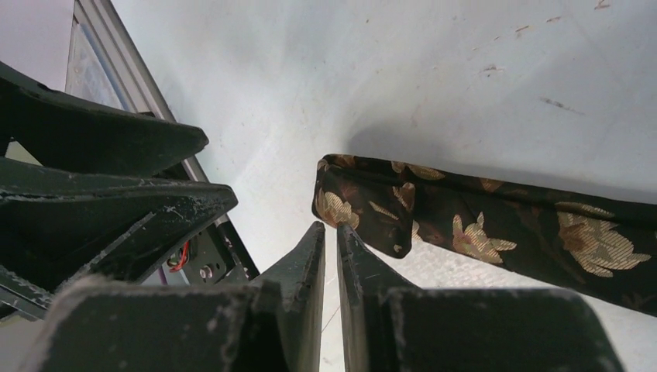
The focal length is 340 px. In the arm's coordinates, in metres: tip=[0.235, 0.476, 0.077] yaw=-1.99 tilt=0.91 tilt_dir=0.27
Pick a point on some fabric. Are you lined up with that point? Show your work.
Fabric: pixel (573, 239)
Spot straight below the gripper: (361, 212)
Gap right in the picture ≈ 0.087 m
Gap up in the picture ≈ -0.003 m
Picture right, in the arm's axes = (cos(yaw), sin(yaw)) = (cos(-1.99), sin(-1.99)) = (-0.407, -0.913)
Picture up, in the arm's axes = (-sin(yaw), cos(yaw)) = (0.913, -0.407)
Move = gap right * picture right + gap up * picture up = 0.087 * (-0.407, -0.913) + (-0.003) * (0.913, -0.407) = (-0.038, -0.078) m
New position = tip + move = (0.235, 0.476) + (-0.038, -0.078) = (0.197, 0.398) m
Distance to move = sqrt((-0.038)^2 + (-0.078)^2) = 0.087 m
Lined up (within 0.02 m)? 0.087 >= 0.02, so no
